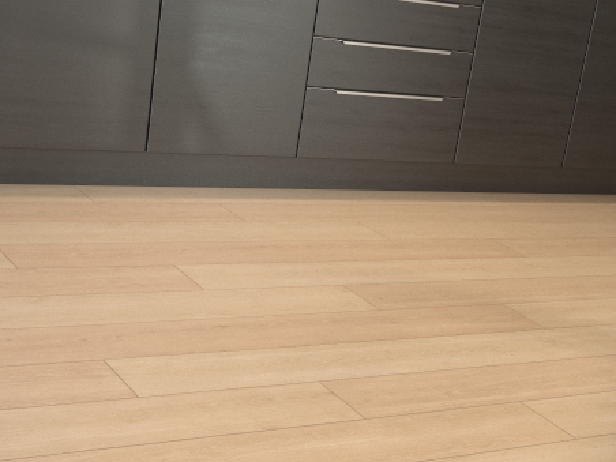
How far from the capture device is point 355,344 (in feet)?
8.62

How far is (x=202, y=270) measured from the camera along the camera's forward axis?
2980 millimetres

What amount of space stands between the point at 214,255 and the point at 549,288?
36.0 inches

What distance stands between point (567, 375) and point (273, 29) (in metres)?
1.56

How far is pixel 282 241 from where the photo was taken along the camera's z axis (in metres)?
3.33

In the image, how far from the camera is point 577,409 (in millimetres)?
2432

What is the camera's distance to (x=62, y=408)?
212cm

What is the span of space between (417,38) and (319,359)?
172cm

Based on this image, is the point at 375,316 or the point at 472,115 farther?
the point at 472,115

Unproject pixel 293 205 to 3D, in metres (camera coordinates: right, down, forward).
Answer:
(-0.04, -0.08, 3.74)

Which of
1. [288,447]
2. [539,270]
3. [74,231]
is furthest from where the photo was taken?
[539,270]

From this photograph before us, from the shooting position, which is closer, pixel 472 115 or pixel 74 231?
pixel 74 231

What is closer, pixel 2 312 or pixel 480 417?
pixel 480 417

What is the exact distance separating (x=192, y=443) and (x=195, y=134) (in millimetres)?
1741

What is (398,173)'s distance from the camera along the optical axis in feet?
13.5

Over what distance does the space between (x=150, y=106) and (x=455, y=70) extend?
42.2 inches

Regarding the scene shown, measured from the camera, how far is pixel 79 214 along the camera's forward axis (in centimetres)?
330

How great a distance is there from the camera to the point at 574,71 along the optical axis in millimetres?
4307

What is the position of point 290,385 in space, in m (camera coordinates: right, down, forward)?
(-0.03, 0.30, 2.36)

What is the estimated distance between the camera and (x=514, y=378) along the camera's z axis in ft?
8.40

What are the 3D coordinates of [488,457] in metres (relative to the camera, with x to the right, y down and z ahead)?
(0.33, 0.41, 2.15)

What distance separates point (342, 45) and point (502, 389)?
5.36 feet

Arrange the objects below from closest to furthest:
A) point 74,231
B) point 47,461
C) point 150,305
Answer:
1. point 47,461
2. point 150,305
3. point 74,231
